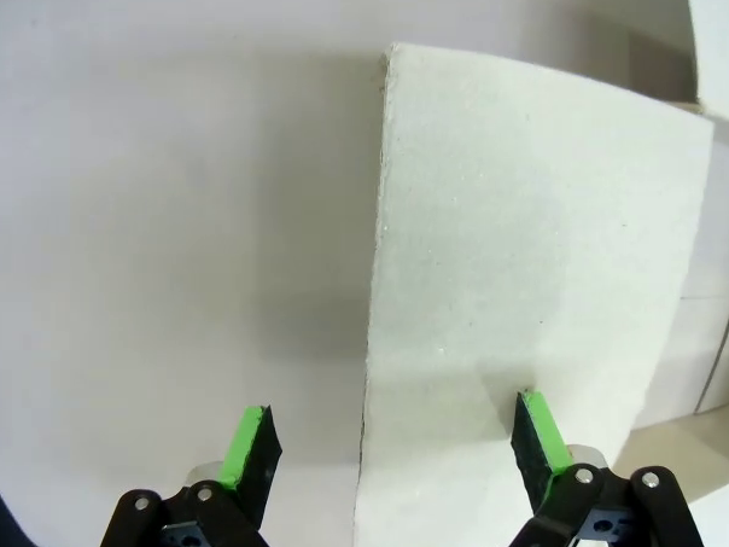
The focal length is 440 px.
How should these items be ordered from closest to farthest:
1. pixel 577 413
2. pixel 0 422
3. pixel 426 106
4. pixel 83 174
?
pixel 426 106, pixel 577 413, pixel 83 174, pixel 0 422

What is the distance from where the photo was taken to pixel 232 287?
22.9cm

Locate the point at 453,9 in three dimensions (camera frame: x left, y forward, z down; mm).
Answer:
(-46, 193, -135)

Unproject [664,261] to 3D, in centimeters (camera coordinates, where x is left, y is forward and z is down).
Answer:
(-10.2, 12.5, -0.4)

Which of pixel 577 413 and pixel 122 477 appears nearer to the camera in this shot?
pixel 577 413

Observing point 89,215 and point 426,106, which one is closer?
point 426,106

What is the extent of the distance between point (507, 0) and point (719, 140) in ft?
0.65

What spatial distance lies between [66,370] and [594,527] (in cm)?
29.0

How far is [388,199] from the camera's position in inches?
4.28

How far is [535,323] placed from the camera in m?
0.12

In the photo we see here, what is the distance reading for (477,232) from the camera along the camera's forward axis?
114 millimetres

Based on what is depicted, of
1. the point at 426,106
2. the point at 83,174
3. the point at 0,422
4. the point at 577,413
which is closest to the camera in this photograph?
the point at 426,106

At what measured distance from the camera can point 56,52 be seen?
17.0 centimetres

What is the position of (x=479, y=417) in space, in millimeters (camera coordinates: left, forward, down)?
(-38, 136, 47)

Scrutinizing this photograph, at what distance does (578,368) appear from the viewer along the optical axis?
5.31 inches

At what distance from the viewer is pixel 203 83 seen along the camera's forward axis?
0.627 ft

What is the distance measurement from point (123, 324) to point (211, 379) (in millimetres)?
63

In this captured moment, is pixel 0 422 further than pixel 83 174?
Yes

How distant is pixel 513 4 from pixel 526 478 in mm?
222

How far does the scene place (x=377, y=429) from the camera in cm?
13.2

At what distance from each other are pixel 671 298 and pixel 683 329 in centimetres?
22.1

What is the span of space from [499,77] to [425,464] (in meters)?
0.12

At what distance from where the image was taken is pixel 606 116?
10.7 cm
